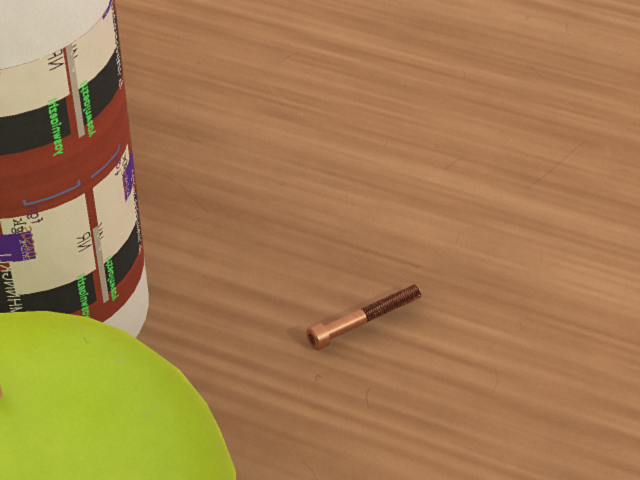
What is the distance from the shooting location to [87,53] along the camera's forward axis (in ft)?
0.905

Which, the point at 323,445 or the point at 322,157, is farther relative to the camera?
the point at 322,157

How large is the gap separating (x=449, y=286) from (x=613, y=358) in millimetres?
46

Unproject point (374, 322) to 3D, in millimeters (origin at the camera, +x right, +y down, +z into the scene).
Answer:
(14, 21, 345)

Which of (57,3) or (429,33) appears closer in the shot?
(57,3)

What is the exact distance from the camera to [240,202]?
0.378 m

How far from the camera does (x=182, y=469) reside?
23.6cm

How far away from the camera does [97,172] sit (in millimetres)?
296

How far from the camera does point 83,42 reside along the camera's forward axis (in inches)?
10.76

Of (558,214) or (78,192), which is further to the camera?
(558,214)

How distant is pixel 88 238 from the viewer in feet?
0.998

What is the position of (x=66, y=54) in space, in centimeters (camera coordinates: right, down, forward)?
(-5.1, -3.7, 27.1)

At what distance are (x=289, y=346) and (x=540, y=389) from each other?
0.063 meters

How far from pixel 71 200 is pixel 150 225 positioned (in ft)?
0.253

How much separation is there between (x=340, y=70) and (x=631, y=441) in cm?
16.0

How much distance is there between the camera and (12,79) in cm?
26.6

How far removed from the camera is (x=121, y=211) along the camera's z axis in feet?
1.023

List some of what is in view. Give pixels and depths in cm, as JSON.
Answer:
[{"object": "bolt", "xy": [360, 317], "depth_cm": 34.0}]
